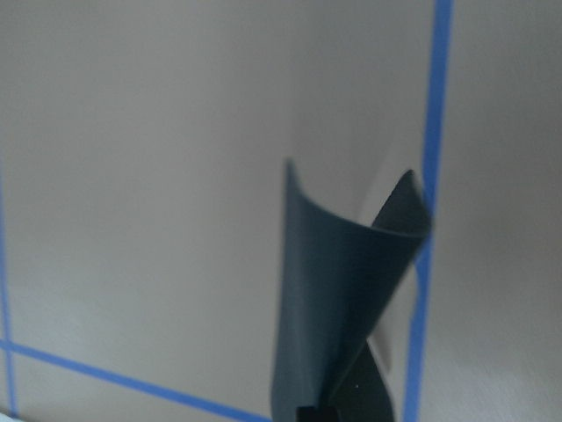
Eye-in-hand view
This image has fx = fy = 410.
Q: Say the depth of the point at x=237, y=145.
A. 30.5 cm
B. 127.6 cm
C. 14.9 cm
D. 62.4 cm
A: A. 30.5 cm
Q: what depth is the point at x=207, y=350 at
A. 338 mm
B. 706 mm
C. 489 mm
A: A. 338 mm
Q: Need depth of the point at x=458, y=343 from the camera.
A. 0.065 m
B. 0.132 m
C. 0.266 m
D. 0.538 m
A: C. 0.266 m
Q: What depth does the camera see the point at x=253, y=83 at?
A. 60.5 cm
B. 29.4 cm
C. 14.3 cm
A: B. 29.4 cm
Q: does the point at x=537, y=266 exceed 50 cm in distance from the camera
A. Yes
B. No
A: B. No
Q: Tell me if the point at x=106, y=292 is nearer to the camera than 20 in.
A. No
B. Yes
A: B. Yes
